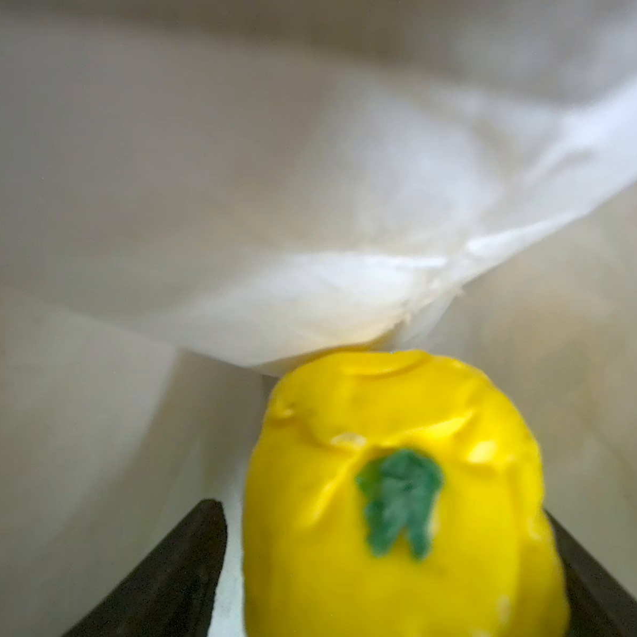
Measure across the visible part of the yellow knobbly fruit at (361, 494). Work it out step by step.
Physical size ≈ 5.2 cm
Edges: (245, 494), (542, 494)
Size in the image = 542 - 245 = 297 px
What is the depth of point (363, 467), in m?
0.06
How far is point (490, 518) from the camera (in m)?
0.06
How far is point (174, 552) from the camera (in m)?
0.07
